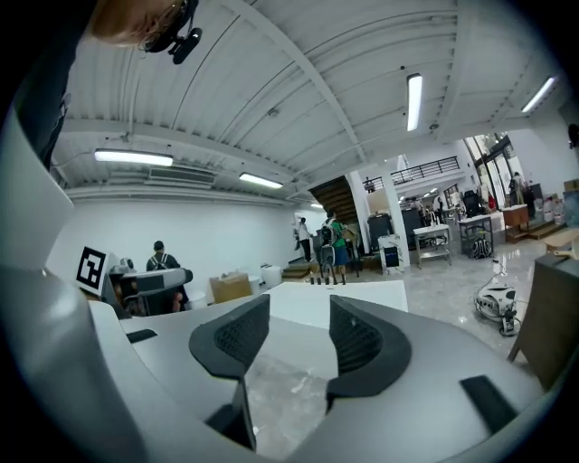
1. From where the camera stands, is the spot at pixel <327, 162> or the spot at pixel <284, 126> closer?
The spot at pixel <284, 126> is nearer.
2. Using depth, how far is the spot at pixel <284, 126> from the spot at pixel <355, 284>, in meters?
I get 2.43m.
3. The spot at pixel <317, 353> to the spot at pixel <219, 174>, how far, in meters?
Around 3.52m, point to point.
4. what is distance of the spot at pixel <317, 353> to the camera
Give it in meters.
Maybe 0.77m.
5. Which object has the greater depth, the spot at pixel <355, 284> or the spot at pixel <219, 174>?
The spot at pixel <219, 174> is further away.
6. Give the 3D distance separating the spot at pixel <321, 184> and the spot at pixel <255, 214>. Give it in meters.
Around 2.44m, point to point.
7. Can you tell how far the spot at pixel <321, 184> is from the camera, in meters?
4.49m or so.
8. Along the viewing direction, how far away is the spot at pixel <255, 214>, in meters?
I'd say 4.35m.
